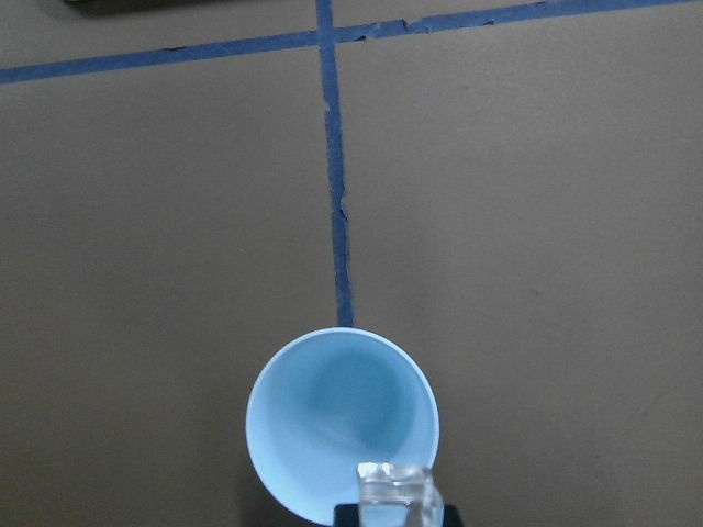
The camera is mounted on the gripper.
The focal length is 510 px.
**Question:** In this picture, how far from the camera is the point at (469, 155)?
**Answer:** about 11.5 in

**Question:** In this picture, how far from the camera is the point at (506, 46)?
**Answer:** about 11.7 in

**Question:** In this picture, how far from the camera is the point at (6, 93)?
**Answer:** about 12.7 in

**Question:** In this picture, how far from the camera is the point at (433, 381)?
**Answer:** about 11.1 in

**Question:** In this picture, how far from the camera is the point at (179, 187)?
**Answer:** about 12.0 in

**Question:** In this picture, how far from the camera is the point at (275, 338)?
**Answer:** about 11.5 in

